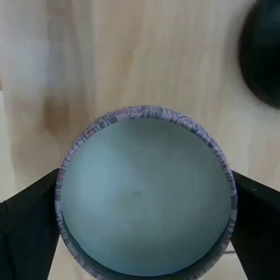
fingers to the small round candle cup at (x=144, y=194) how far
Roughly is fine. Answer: 0.02 metres
